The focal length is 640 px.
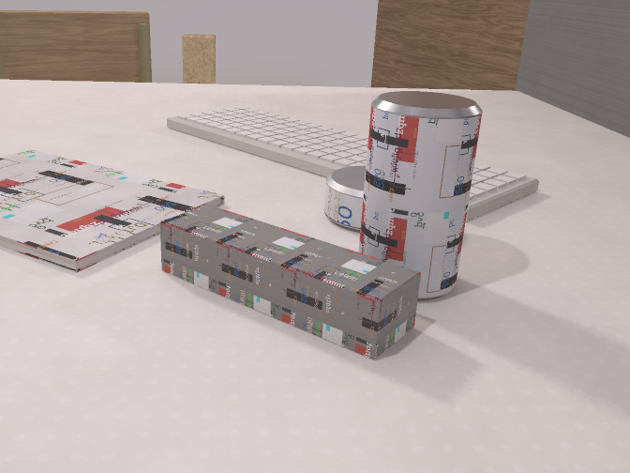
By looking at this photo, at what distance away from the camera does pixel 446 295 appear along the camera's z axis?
42.4cm

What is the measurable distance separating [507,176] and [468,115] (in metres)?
0.27

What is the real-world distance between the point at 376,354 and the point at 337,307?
0.105 feet

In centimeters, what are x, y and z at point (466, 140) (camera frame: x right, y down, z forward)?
(8.7, -5.5, 37.7)

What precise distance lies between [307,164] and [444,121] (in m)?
0.31

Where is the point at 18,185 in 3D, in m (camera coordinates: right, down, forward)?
(-0.261, -0.045, 0.553)

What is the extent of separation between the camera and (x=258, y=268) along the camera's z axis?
37.8cm

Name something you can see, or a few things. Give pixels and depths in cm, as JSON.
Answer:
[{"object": "box", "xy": [293, 278], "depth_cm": 36.3}, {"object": "can", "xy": [419, 183], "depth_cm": 38.0}, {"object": "book", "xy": [46, 205], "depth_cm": 51.0}]

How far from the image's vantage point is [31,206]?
506 millimetres

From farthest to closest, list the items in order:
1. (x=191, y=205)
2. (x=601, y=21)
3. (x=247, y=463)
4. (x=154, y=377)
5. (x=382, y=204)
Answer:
(x=601, y=21) > (x=191, y=205) > (x=382, y=204) > (x=154, y=377) > (x=247, y=463)

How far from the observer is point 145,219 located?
19.48 inches

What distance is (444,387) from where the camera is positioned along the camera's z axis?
328mm

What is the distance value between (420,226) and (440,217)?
13 mm

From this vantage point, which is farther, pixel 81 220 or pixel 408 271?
pixel 81 220

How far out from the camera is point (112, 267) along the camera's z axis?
1.419 feet

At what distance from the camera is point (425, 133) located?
36.9cm

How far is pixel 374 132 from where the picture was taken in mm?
389

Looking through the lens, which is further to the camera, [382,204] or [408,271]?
[382,204]
